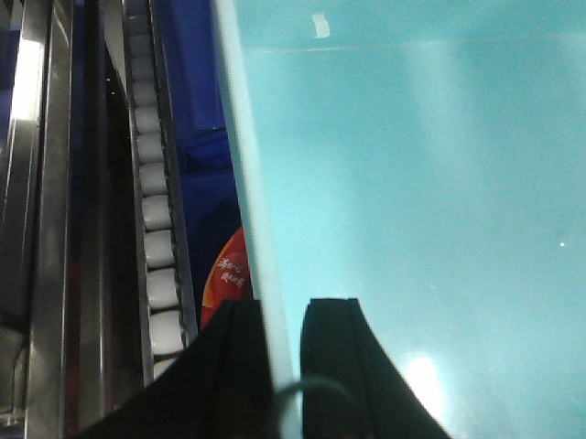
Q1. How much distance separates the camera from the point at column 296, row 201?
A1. 0.218 m

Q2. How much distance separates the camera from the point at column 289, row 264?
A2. 0.213 m

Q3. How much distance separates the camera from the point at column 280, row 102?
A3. 0.225 m

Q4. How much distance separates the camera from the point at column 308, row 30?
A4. 0.218 m

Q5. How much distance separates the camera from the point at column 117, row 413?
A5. 0.069 m

